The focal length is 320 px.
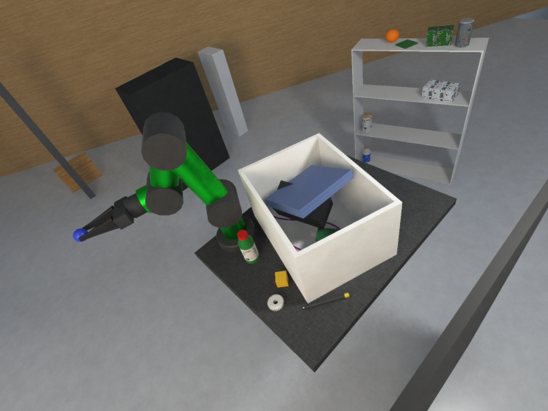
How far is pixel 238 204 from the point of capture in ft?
3.10

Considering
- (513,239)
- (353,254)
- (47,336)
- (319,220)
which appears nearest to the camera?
(513,239)

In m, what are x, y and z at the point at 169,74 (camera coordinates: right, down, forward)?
(-0.755, -0.948, 2.296)

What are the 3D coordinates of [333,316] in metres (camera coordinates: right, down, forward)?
(0.157, 0.295, 0.843)

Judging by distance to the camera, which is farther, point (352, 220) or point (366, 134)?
point (366, 134)

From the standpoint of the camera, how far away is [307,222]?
3.237ft

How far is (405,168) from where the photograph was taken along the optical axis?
2411 millimetres

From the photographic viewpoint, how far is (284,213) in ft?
3.24

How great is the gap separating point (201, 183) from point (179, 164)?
0.10 meters

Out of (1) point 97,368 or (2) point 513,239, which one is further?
(1) point 97,368

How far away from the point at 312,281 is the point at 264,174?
0.40 metres

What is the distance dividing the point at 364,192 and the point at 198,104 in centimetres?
200.1

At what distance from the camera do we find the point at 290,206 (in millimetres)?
852

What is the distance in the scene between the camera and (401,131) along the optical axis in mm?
2247

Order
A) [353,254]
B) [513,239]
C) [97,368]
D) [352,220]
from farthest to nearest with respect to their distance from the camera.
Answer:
1. [97,368]
2. [352,220]
3. [353,254]
4. [513,239]

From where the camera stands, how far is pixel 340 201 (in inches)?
44.13

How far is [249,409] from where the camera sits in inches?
59.63

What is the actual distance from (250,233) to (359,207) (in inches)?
14.37

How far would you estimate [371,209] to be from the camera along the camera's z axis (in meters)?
0.93

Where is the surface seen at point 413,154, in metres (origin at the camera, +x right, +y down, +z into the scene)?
(1.101, -0.403, 2.510)

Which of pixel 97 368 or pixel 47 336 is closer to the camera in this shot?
pixel 97 368

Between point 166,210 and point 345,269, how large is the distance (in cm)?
54.4

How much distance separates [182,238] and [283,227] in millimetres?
1503
